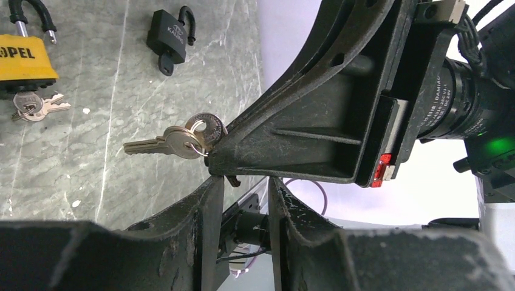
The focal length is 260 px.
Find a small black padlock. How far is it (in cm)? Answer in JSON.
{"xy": [167, 37], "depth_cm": 33.7}
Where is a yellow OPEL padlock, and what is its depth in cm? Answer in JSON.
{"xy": [27, 73], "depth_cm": 20.0}
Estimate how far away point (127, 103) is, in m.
0.32
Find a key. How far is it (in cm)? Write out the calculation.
Position in the image: (27, 101)
Edge pixels: (27, 91), (29, 111)
Apparent size = √((29 − 27)² + (111 − 91)²) = 20 px
Physical size ≈ 1.7 cm
Distance = focal length × physical size ÷ apparent size = 260 × 1.7 ÷ 20 = 22.1 cm
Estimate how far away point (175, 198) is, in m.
0.39
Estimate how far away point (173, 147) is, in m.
0.13
